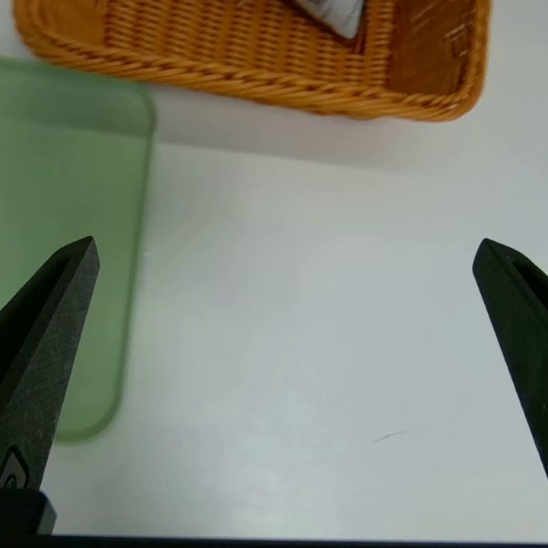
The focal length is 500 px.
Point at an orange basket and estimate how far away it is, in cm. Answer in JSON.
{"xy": [240, 48], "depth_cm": 38.2}
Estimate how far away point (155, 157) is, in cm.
37.5
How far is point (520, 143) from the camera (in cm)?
40.9
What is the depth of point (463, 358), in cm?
38.5
